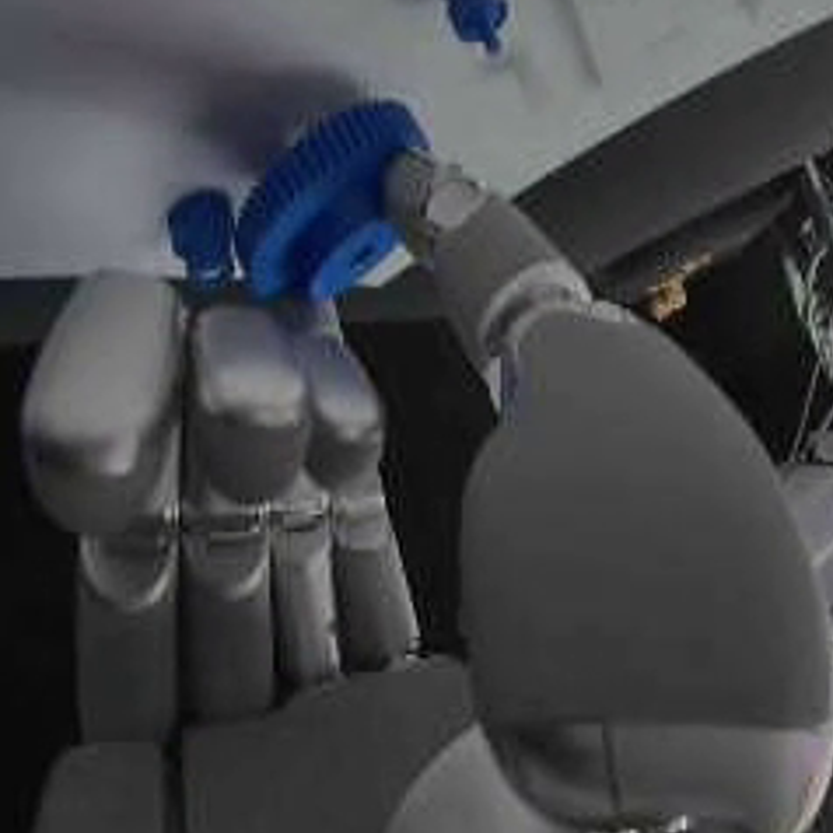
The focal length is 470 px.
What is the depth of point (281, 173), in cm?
10.6
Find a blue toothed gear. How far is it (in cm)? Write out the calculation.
Position in the image: (313, 225)
Edges: (252, 287), (415, 123)
Size in the image = √((415 - 252)² + (287 - 123)²) = 231 px
Real size ≈ 5.4 cm
Distance from the camera = focal length × real size / size in the image = 470 × 5.4 / 231 = 11.0 cm
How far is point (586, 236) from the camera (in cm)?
41.6
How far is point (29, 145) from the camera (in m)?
0.08
